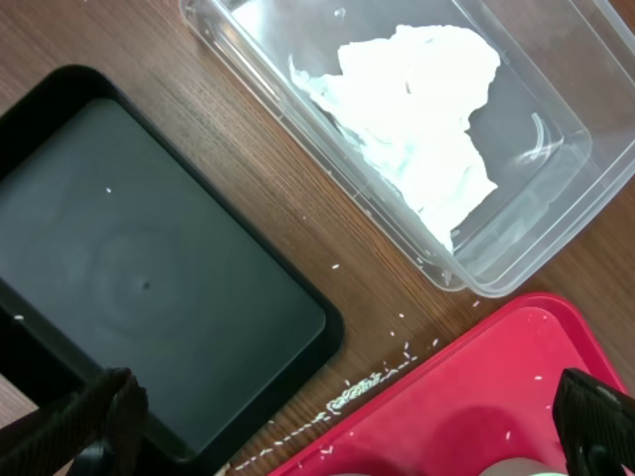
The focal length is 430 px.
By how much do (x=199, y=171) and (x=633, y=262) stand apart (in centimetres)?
38.7

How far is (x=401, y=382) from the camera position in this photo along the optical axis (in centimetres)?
35.1

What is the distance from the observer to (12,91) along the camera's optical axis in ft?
1.086

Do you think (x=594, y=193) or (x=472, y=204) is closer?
(x=594, y=193)

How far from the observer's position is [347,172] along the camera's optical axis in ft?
1.130

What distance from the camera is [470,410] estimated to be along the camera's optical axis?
35.6 centimetres

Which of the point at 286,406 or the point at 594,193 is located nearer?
the point at 594,193

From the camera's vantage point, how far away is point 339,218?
0.349 meters

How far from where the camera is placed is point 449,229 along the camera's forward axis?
344 mm

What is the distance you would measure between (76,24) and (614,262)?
485 mm

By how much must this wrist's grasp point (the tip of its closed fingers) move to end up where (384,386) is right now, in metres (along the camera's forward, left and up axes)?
(0.258, -0.049, -0.090)

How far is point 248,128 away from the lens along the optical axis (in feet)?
1.125

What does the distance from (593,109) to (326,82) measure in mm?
216

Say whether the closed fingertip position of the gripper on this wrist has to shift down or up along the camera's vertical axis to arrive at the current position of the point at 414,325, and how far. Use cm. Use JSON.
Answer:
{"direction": "down", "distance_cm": 4.0}

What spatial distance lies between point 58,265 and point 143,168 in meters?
0.096

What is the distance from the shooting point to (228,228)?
34.1cm

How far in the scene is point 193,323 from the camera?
34.1cm

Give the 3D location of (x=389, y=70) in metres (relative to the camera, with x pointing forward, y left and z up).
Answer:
(0.335, -0.057, 0.132)

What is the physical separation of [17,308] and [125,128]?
155 mm

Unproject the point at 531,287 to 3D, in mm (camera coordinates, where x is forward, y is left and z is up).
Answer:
(361, -187, -43)

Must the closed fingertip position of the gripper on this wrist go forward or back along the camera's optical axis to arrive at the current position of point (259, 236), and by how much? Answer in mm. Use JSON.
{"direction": "forward", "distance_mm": 248}

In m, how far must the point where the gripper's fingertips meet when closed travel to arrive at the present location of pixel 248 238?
0.257

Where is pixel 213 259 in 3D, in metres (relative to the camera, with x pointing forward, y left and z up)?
(0.341, 0.080, -0.017)

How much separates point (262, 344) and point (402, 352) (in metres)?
0.115
